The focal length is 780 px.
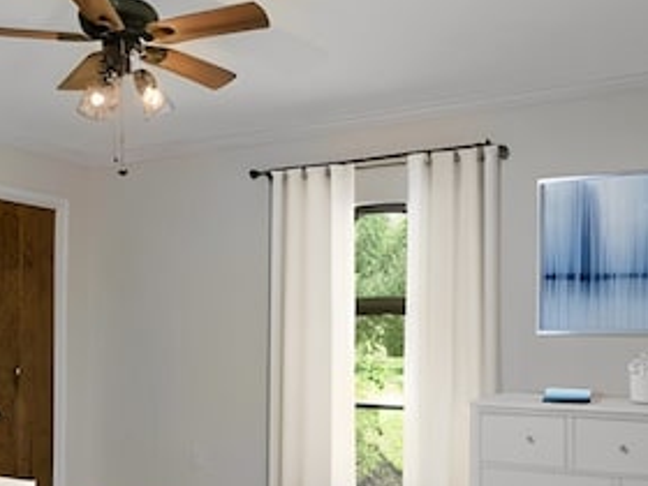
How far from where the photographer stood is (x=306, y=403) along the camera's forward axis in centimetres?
455

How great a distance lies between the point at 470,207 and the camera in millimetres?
4275

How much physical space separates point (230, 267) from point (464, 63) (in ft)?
6.44

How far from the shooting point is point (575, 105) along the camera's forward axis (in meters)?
4.19

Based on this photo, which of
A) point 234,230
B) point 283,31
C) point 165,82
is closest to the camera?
point 283,31

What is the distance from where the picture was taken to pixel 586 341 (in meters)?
4.03

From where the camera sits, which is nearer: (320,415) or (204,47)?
(204,47)

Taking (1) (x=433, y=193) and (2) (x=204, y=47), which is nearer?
(2) (x=204, y=47)

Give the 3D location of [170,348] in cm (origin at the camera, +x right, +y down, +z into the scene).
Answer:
(-103, 71, 512)

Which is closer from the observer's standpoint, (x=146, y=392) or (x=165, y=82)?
(x=165, y=82)

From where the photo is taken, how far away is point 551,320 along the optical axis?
4.12 metres

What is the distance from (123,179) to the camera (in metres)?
5.39

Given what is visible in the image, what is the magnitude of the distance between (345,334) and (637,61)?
6.52 feet

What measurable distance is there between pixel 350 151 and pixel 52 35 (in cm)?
236

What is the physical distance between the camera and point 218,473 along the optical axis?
16.0 ft

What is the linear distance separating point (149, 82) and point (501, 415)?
217 centimetres

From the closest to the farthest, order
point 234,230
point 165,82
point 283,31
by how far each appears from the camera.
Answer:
point 283,31 < point 165,82 < point 234,230

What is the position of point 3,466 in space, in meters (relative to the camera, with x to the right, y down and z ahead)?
(-2.01, 1.40, 4.63)

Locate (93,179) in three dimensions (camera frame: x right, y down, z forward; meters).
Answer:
(-1.64, -0.44, 5.52)

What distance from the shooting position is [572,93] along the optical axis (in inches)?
163

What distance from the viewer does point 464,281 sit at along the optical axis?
4.24 m

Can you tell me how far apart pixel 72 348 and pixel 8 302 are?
630 millimetres

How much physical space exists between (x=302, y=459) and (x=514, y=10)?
2681mm
